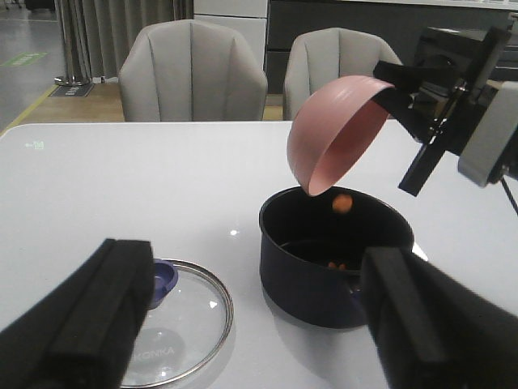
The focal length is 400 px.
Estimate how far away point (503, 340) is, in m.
0.068
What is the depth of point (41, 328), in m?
0.072
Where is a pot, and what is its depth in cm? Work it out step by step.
Position in the image: (316, 237)
Edge pixels: (284, 311), (358, 192)
Size in pixels = sqrt((358 - 284)**2 + (311 - 192)**2) = 140 px
True size ~ 17.2 cm
Depth = focal length * true size / size in pixels = 400 * 17.2 / 140 = 49.1 cm
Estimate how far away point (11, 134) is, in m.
0.816
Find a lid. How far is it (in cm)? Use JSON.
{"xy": [182, 334], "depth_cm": 40.5}
